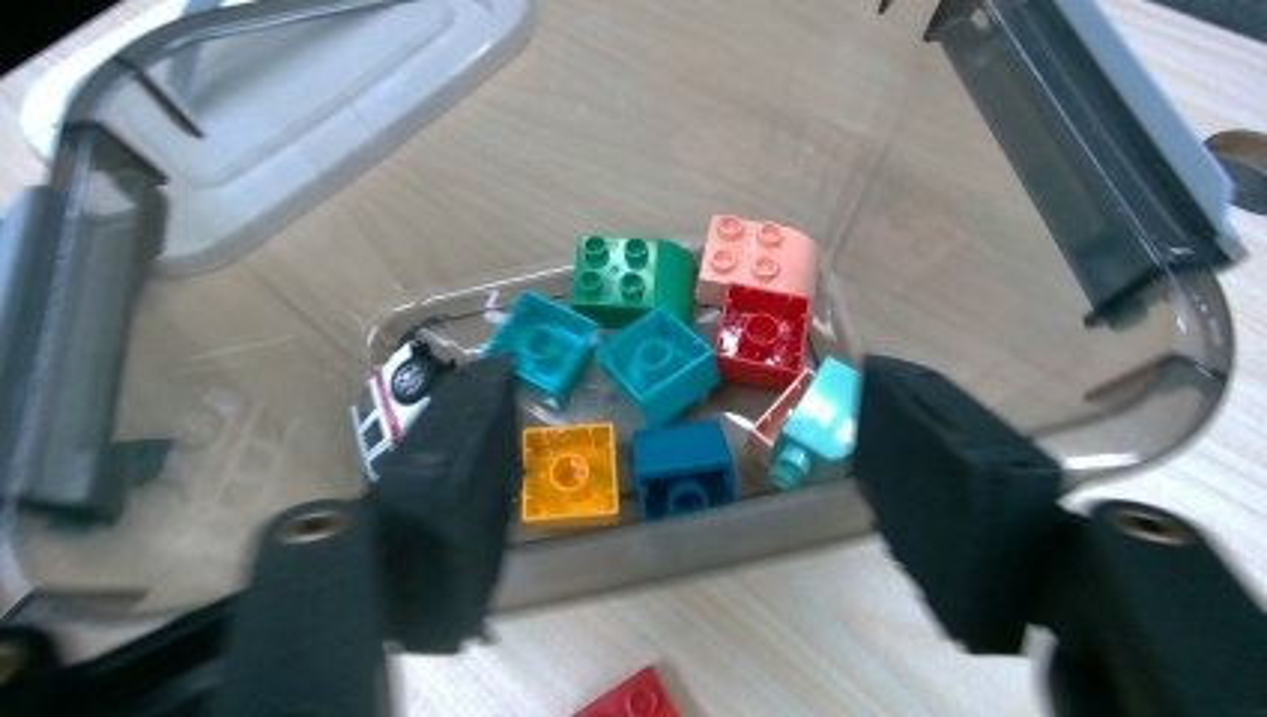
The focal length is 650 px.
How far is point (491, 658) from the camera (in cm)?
22.0
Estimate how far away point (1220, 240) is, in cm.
12.6
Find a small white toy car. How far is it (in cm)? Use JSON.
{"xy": [398, 392], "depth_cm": 21.5}
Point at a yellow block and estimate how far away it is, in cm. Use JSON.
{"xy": [572, 476], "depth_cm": 22.2}
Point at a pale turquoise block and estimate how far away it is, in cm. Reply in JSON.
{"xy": [820, 422], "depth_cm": 19.3}
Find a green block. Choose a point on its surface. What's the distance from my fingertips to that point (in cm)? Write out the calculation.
Where the fingertips would meet: pixel (683, 408), depth ≈ 11.2 cm
Green block: pixel (629, 279), depth ≈ 25.1 cm
Forward = object depth − fingertip depth = 25.1 − 11.2 = 13.9 cm
Right of the fingertips ≈ -1.0 cm
Down from the fingertips ≈ -4.0 cm
Distance = √(forward² + right² + down²) = √(13.9² + (-1.0)² + (-4.0)²) = 14.5 cm
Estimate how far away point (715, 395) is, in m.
0.25
